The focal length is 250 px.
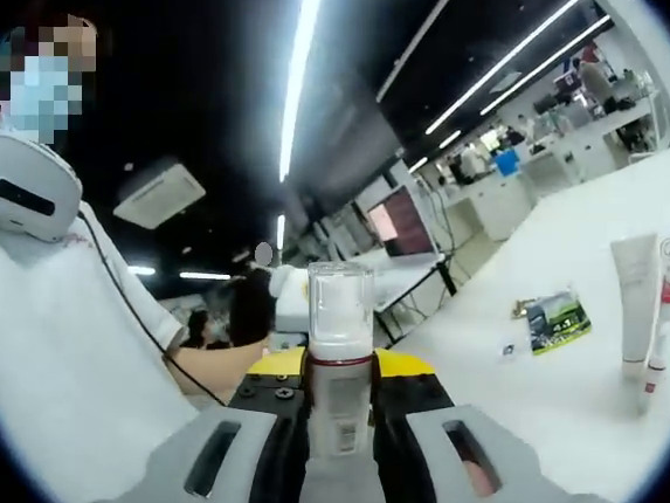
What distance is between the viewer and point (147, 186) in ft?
6.008

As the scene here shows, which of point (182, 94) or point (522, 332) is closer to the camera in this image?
point (522, 332)

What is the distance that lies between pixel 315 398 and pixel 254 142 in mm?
2929

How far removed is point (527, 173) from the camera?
4.941 feet

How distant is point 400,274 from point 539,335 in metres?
0.515

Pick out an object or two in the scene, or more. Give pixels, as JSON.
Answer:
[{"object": "tube", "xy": [635, 300]}]

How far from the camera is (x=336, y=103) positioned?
653 millimetres

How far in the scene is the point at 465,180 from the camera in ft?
13.977

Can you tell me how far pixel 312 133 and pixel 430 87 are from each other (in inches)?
150.26

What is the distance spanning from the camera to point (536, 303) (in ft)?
1.259

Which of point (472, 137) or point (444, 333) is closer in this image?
point (444, 333)

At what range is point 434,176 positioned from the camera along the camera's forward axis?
518.2 centimetres

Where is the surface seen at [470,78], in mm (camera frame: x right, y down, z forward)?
(2528, -3217, 3285)

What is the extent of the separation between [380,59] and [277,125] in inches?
58.16

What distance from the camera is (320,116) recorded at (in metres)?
0.767

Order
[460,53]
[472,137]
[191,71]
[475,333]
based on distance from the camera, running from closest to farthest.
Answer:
[475,333] → [191,71] → [460,53] → [472,137]

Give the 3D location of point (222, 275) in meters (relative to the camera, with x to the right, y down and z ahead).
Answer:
(-2.483, 0.545, 5.086)

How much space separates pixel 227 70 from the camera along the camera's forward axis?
4.819ft
